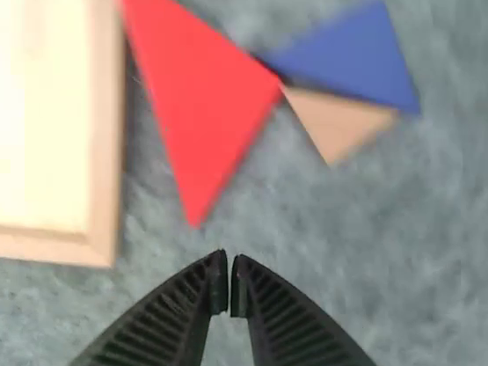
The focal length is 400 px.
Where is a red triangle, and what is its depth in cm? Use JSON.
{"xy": [213, 95], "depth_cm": 16.0}
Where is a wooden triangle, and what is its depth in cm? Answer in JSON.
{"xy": [340, 124], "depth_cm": 17.1}
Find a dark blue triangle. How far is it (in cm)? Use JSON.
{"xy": [350, 56], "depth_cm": 16.4}
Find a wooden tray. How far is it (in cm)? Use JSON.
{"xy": [47, 58], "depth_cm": 15.0}
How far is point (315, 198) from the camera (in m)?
0.183
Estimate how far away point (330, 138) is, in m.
0.172
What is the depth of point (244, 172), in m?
0.175
